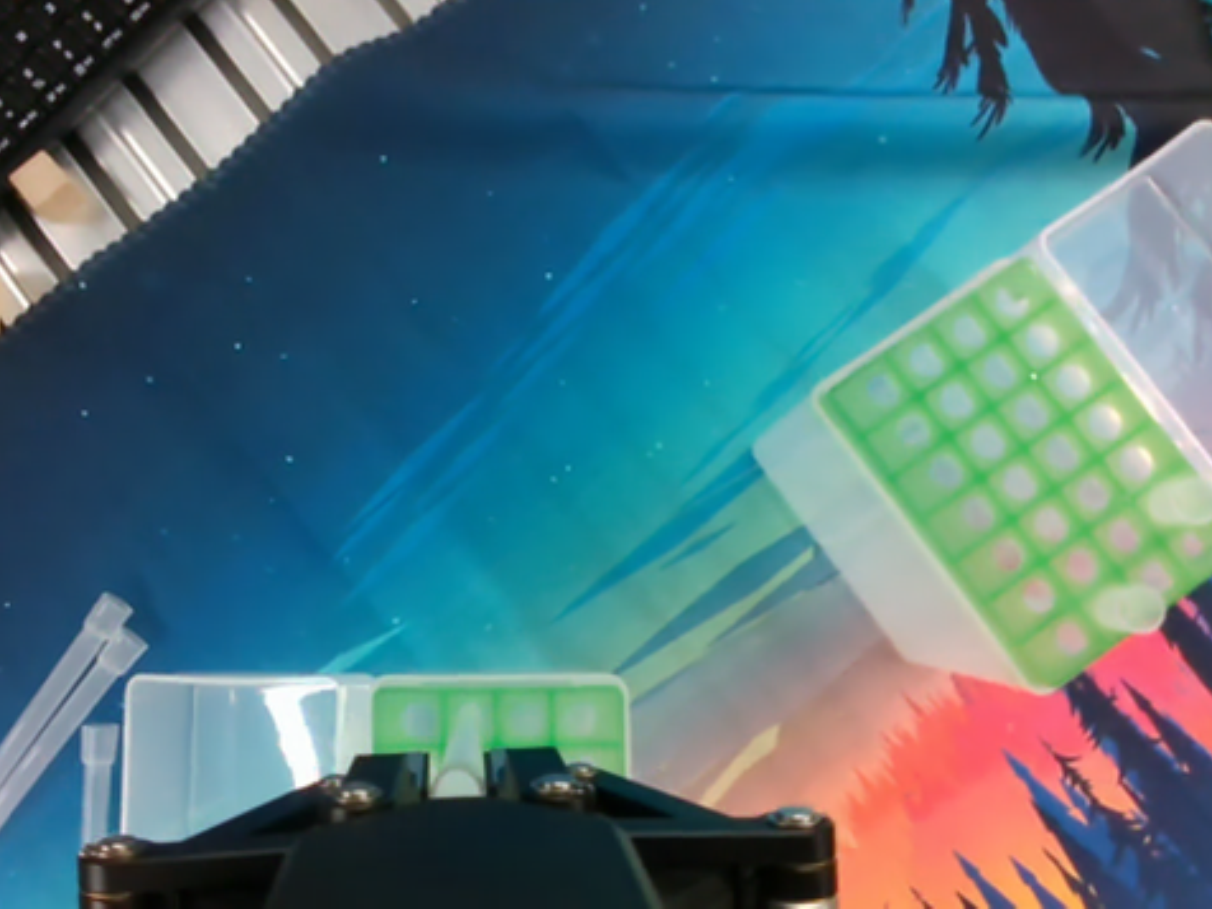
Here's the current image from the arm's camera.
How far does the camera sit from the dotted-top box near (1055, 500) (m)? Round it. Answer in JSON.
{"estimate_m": 0.38}
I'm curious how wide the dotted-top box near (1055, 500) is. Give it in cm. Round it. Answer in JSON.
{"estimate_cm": 12}
